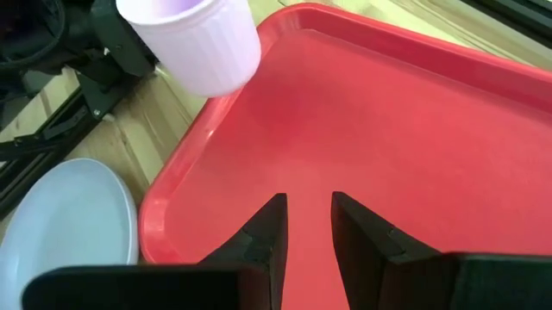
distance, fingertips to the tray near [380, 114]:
0.202 m
